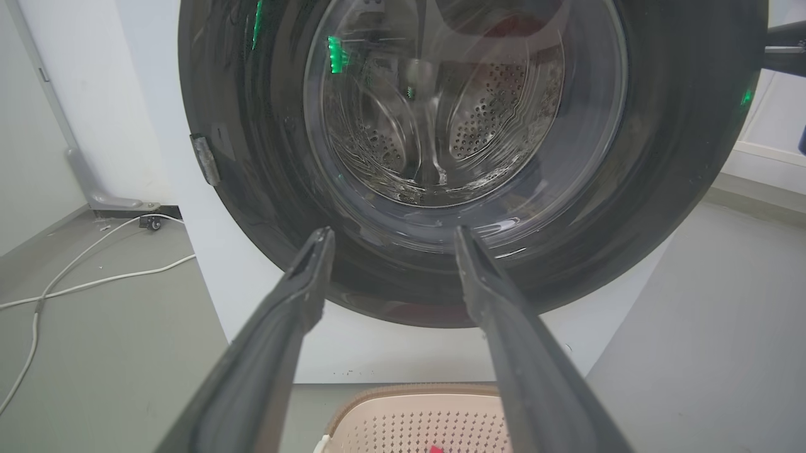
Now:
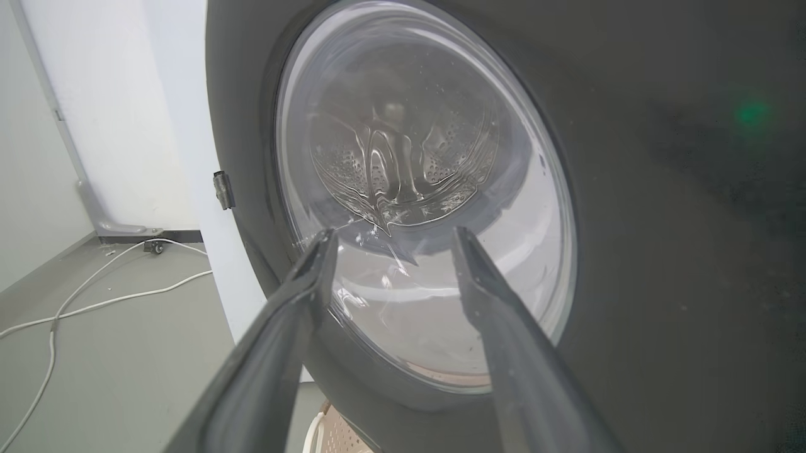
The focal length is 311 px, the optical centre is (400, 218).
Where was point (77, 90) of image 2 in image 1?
[63, 47]
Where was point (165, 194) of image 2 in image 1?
[162, 166]
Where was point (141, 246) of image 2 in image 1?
[136, 222]
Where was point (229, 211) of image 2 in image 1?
[217, 186]
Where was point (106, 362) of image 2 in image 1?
[92, 349]
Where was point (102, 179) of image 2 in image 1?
[93, 148]
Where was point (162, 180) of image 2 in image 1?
[157, 150]
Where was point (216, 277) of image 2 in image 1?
[199, 264]
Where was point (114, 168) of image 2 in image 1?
[106, 136]
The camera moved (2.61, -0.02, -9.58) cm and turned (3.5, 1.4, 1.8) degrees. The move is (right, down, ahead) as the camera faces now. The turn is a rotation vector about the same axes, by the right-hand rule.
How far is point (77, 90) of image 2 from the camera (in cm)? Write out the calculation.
In image 1: (63, 47)
Lens distortion: too large to triangulate
Depth ≈ 85.0 cm
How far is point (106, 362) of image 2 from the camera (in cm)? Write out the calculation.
In image 1: (92, 349)
Lens distortion: too large to triangulate
Depth ≈ 66.8 cm
